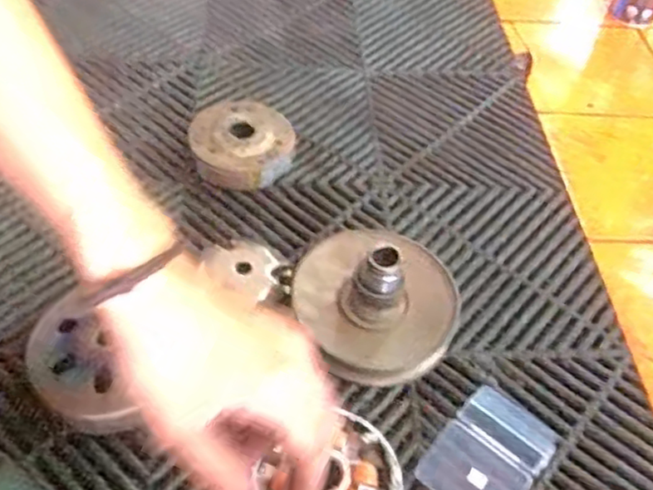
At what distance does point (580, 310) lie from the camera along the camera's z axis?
613 millimetres

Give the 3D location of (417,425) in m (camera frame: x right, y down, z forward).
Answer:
(0.072, 0.144, 0.530)

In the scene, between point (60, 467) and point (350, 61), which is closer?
point (60, 467)

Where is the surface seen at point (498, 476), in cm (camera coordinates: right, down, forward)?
(12.8, 17.2, 49.5)

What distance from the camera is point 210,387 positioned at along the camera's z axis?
12.61 inches

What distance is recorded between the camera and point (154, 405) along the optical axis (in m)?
0.326

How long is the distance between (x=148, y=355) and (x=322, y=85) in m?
0.543

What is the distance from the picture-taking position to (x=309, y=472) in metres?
0.336

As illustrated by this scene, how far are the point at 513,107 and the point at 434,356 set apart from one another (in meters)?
0.381

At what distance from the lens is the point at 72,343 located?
496 mm

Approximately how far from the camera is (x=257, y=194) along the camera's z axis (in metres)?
0.674

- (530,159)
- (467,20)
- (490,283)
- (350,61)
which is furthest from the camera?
(467,20)

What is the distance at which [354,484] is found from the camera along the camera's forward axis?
46.7cm

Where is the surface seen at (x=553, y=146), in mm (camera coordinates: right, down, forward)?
(261, -113, 765)

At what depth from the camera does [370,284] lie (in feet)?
1.717

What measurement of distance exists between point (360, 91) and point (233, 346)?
0.533 metres

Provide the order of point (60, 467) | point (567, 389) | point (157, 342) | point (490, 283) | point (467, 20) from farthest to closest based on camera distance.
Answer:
point (467, 20) → point (490, 283) → point (567, 389) → point (60, 467) → point (157, 342)

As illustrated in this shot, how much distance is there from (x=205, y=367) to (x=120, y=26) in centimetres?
63.9

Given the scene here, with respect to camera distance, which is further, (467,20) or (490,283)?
(467,20)

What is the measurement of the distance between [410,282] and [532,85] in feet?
1.266

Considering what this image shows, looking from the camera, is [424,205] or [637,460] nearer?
[637,460]

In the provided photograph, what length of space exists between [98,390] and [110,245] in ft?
0.667

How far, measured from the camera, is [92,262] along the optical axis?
0.311 meters
